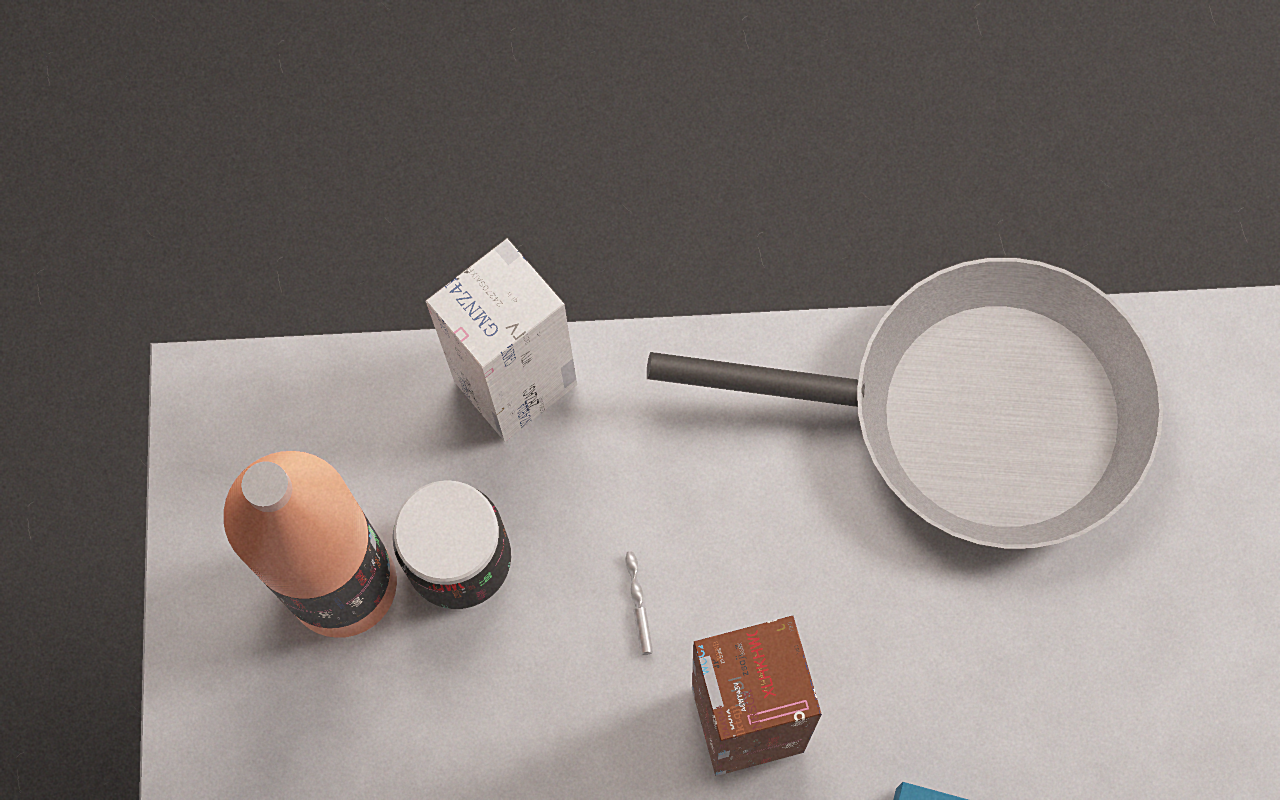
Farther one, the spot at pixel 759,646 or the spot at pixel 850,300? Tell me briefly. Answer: I'd go with the spot at pixel 850,300.
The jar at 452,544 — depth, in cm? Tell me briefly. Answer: I'd estimate 151 cm.
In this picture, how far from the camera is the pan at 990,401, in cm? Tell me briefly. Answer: Around 163 cm.
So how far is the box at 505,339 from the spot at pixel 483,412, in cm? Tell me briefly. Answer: They're about 18 cm apart.
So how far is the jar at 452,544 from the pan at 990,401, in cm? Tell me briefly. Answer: About 45 cm.
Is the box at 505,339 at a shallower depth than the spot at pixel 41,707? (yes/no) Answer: Yes.
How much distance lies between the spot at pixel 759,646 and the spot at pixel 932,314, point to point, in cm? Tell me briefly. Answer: approx 39 cm
